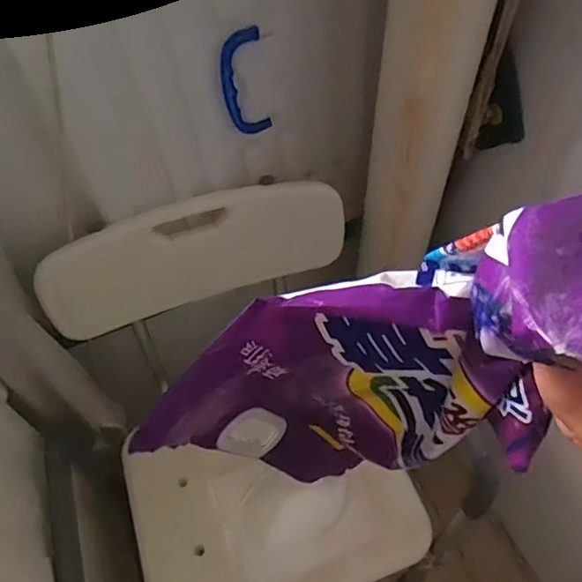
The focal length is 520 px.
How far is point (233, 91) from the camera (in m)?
0.62
